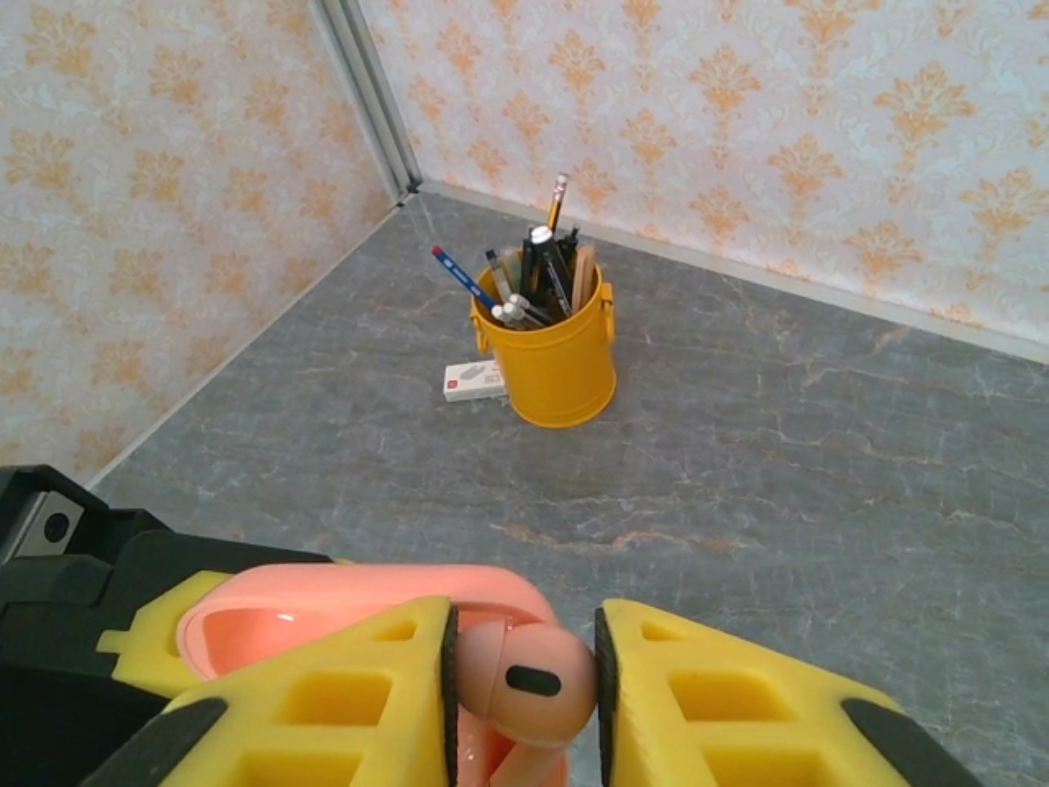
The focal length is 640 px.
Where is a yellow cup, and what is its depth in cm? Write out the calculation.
Pixel: (559, 373)
Edge pixels: (501, 369), (613, 337)
Apparent size = sqrt((613 - 501)^2 + (369 - 337)^2) = 116 px
Actual size ≈ 8.8 cm
Distance = focal length * actual size / apparent size = 640 * 8.8 / 116 = 48.6 cm
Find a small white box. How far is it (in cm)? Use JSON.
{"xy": [467, 381], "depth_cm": 55.5}
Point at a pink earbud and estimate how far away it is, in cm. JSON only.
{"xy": [526, 679], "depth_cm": 8.6}
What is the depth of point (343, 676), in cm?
6.9
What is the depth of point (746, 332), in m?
0.548
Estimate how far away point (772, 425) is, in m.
0.485
